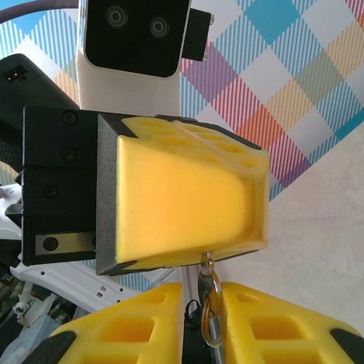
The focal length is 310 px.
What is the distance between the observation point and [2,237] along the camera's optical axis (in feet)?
1.177

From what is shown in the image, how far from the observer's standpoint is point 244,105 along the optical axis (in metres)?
0.688

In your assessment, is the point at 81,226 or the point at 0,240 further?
the point at 0,240

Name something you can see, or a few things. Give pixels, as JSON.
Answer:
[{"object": "key", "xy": [211, 306]}]

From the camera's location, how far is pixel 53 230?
13.4 cm

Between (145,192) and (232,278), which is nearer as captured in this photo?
(145,192)

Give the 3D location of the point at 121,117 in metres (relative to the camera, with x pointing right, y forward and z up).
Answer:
(-0.021, 0.108, 0.023)

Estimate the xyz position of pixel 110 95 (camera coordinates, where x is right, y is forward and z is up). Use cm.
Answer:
(-3.5, 15.0, 4.2)

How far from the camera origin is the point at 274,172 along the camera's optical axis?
0.749m

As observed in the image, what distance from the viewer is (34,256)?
132 millimetres

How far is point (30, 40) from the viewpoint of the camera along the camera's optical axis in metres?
0.615

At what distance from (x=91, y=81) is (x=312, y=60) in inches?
25.78

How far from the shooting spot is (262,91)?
0.679m

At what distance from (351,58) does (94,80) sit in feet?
2.330

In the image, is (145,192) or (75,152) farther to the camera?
(75,152)

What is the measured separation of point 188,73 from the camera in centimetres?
65.7

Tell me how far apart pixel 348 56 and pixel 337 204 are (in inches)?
14.31
